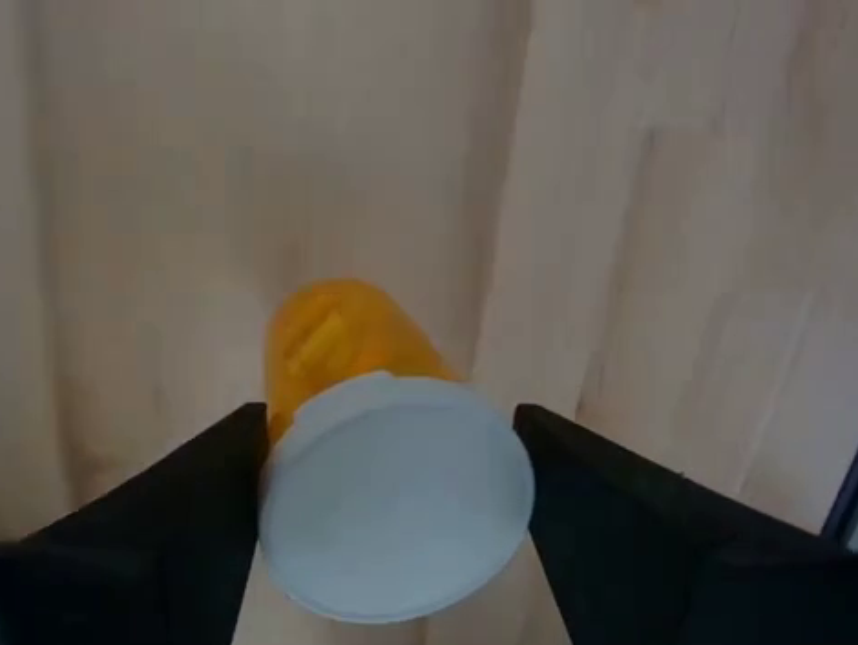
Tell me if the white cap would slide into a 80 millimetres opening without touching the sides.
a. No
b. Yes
b
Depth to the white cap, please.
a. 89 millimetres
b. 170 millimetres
a
